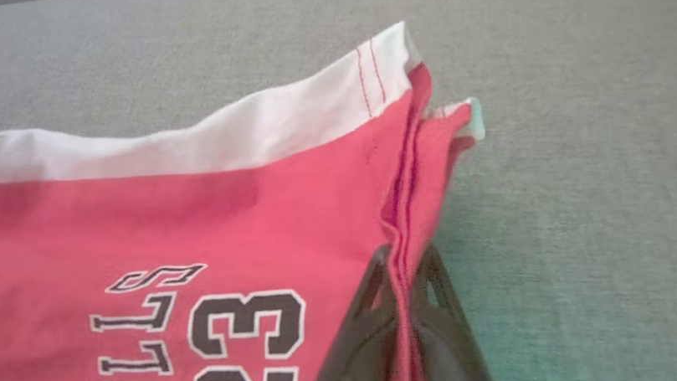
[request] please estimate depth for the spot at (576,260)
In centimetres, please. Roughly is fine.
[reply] Roughly 15 cm
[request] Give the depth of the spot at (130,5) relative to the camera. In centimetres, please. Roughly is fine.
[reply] Roughly 30 cm
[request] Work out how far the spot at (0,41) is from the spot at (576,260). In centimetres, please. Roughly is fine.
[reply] Roughly 36 cm
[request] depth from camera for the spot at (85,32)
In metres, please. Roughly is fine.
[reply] Roughly 0.28 m
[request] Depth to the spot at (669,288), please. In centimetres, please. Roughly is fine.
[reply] Roughly 14 cm
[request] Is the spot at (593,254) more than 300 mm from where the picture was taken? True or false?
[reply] False
